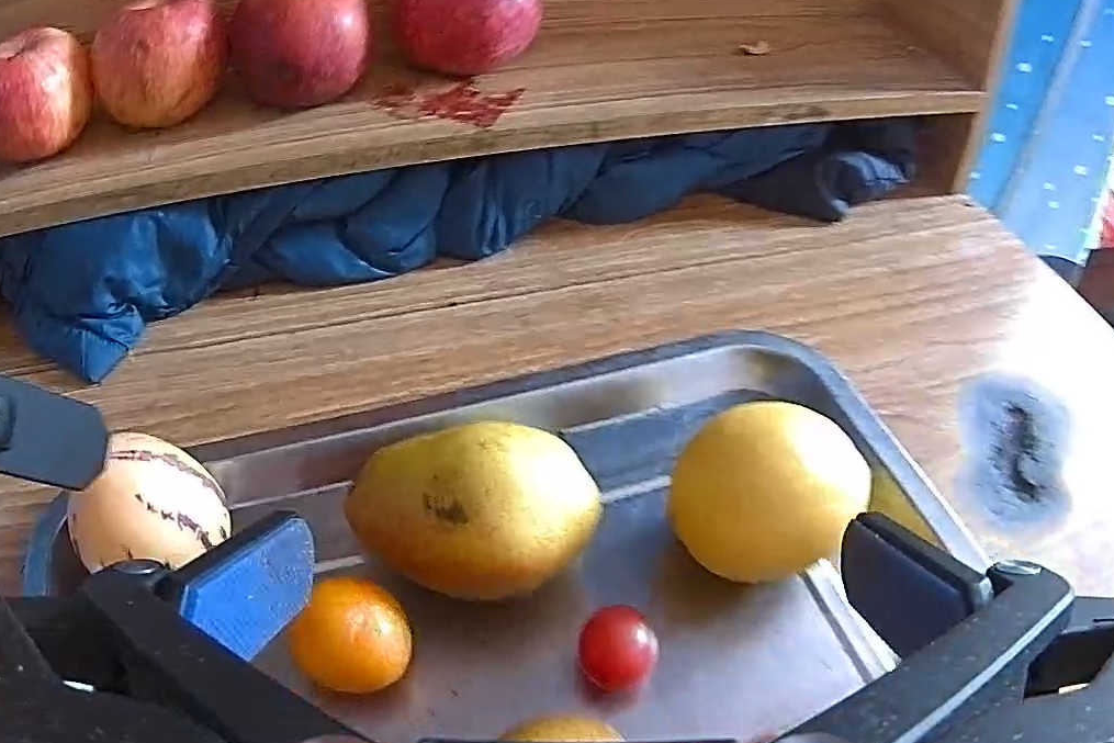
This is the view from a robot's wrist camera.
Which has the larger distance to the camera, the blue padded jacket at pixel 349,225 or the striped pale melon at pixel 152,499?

blue padded jacket

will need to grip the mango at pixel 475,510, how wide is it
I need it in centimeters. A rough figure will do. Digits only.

7

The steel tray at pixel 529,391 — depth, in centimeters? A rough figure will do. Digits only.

30

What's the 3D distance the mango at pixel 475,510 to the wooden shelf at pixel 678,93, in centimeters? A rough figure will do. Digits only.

23

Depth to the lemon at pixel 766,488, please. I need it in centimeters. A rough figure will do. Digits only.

23

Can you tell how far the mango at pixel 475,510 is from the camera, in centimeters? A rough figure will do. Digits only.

22

